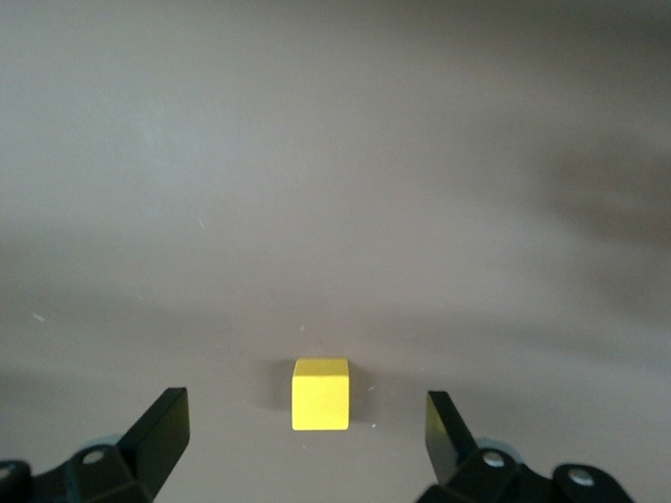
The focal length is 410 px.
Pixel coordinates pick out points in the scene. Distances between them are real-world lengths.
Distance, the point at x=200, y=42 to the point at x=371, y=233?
0.238 metres.

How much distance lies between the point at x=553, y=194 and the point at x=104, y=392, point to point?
0.478 metres.

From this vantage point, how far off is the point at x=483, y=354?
0.391 metres.

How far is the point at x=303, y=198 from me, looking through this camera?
0.383 metres.

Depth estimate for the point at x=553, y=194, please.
0.377 metres.

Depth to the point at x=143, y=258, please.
0.391 metres.

